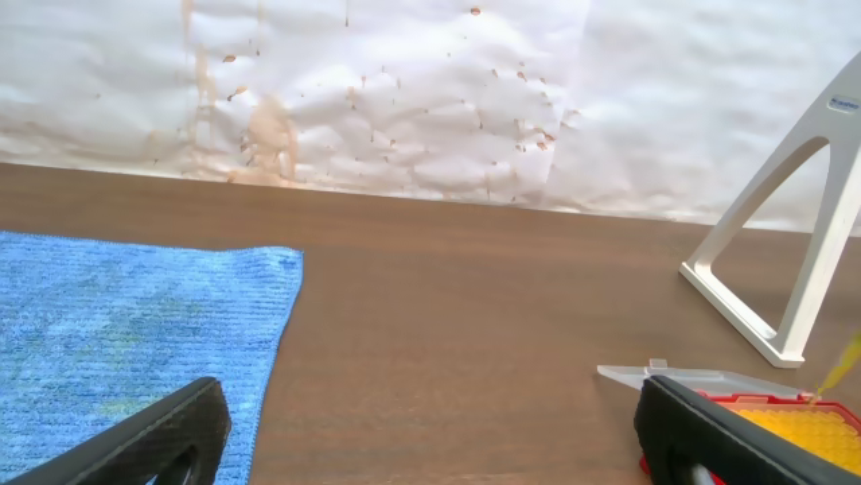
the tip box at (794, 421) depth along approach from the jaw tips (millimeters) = 134
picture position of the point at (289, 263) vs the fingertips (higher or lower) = higher
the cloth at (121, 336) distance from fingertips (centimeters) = 32.3
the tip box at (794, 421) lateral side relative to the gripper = right
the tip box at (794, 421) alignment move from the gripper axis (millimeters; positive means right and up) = (222, -142)
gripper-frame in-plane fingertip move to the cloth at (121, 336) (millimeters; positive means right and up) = (-238, -132)
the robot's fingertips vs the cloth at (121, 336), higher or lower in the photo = lower
